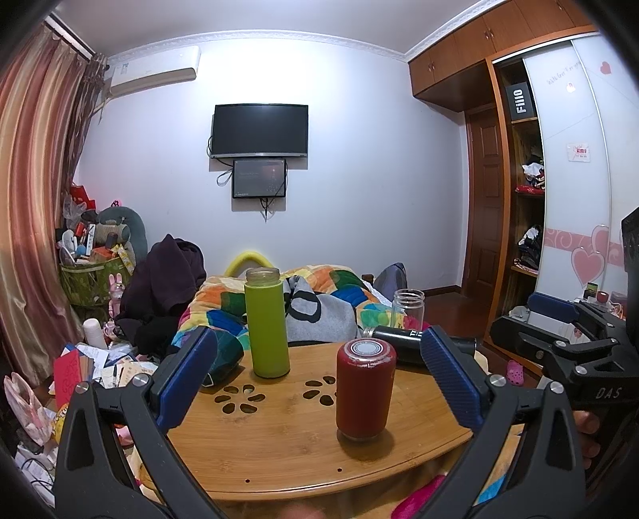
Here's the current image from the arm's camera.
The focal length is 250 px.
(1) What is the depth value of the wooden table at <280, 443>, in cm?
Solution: Approx. 23.1 cm.
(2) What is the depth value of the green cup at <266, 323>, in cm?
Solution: Approx. 36.3 cm.
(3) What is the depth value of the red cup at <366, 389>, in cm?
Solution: Approx. 20.9 cm.
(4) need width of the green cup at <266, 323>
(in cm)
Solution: Approx. 6.1 cm.
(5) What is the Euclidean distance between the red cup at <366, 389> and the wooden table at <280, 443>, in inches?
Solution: Approx. 5.3 in.
